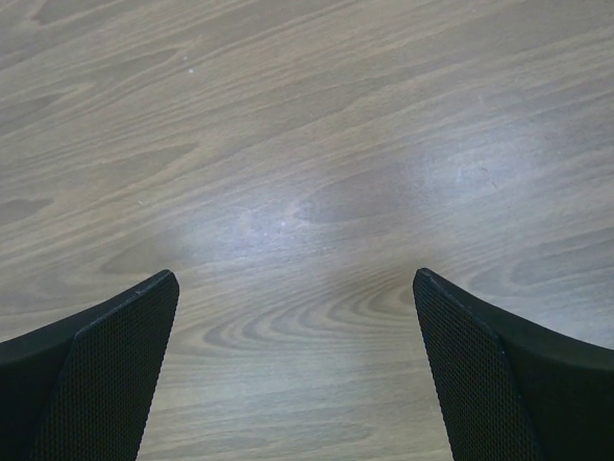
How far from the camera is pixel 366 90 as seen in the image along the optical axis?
26.0 cm

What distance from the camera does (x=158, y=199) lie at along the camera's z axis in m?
0.297

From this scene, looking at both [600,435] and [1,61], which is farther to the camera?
[1,61]

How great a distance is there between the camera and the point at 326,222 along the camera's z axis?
0.265 metres

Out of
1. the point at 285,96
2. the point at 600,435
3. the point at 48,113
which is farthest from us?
the point at 48,113

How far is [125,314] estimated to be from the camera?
0.358 feet

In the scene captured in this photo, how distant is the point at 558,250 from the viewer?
230 millimetres

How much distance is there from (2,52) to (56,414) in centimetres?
37.7

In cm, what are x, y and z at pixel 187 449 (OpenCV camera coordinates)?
(-8.4, 15.3, 28.7)

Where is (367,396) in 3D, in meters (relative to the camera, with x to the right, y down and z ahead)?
(0.038, 0.104, 0.256)

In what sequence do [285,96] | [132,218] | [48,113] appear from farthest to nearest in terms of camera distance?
[48,113] > [132,218] > [285,96]

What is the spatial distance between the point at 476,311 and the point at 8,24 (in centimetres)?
42.0

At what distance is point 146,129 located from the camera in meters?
0.300

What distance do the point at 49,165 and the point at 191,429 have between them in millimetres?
230

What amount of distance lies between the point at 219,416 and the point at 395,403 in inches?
4.74

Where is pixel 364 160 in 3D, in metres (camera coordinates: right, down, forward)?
(0.036, -0.045, 0.259)

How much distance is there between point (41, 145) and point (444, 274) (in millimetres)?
321

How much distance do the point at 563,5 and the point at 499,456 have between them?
254mm

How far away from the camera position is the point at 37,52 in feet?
1.077

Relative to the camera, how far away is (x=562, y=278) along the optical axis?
22.9 centimetres

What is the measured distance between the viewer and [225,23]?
286 millimetres

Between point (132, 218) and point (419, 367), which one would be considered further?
point (132, 218)

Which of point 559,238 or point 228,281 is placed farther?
point 228,281
